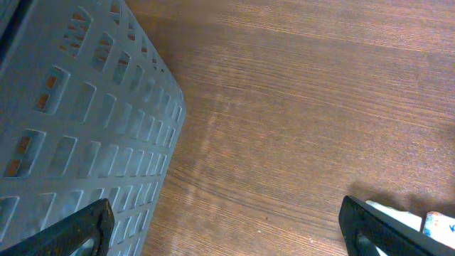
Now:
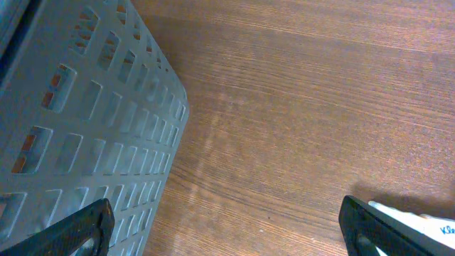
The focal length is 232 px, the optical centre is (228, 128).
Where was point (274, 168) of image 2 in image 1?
[272, 168]
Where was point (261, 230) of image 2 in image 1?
[259, 230]
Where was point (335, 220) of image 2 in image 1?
[333, 220]
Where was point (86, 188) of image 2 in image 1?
[81, 190]
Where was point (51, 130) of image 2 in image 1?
[44, 133]
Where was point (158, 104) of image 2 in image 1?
[154, 105]
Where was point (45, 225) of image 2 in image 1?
[40, 228]
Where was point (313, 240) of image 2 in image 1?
[310, 239]
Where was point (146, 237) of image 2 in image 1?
[144, 238]
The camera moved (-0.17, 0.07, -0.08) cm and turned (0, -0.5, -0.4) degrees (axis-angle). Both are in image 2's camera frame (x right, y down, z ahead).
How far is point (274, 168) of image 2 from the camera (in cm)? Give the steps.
Same point in image 1: (272, 168)
Lens distortion: small
Corrected for the turn = (272, 168) rotated by (0, 0.5, 0.4) degrees = (274, 168)
Shift in x = 274 - 274 = 0 px, too small to triangulate
Depth by eye ≈ 32.5 cm
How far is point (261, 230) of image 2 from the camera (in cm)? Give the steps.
Same point in image 1: (259, 230)
Lens distortion: small
Corrected for the turn = (259, 230) rotated by (0, 0.5, 0.4) degrees = (260, 230)
Shift in x = 260 - 261 = -1 px, too small to triangulate
Depth by eye ≈ 31.1 cm
